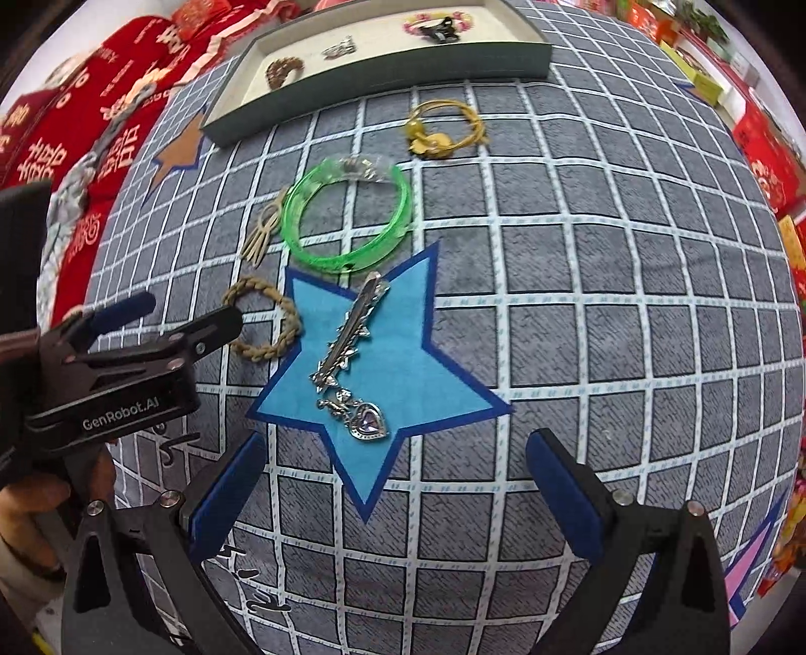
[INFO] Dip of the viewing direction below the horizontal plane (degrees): 73
